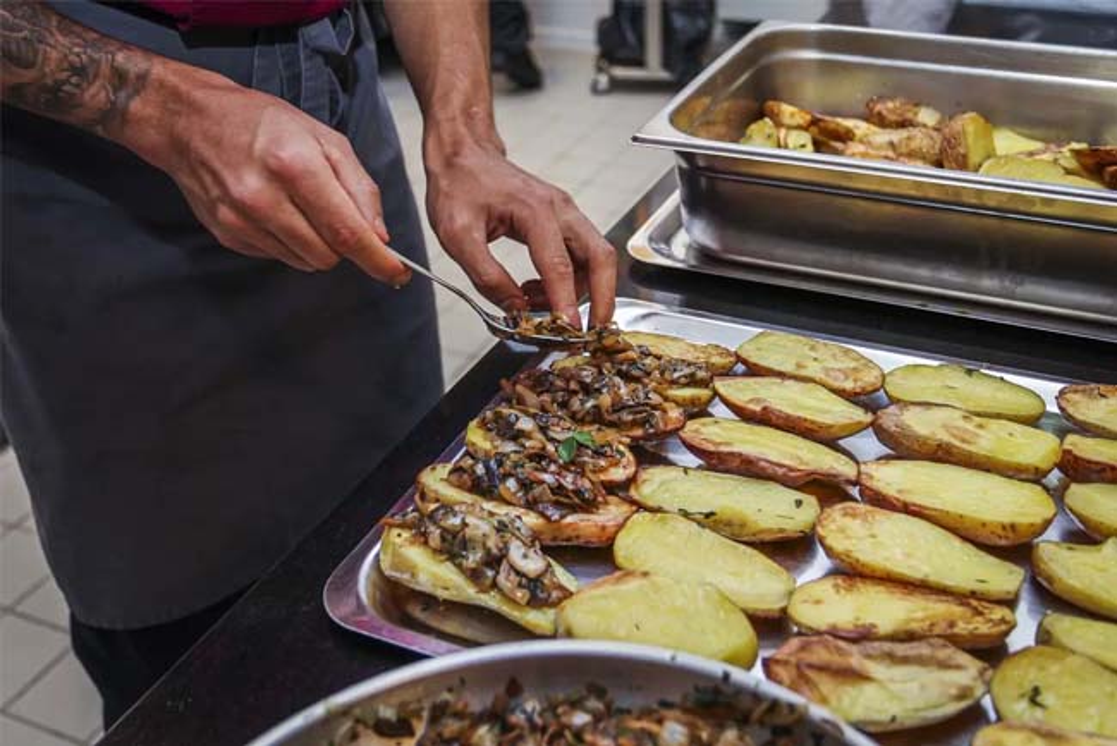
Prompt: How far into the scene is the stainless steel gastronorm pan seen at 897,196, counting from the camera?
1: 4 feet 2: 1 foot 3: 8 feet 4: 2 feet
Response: 1

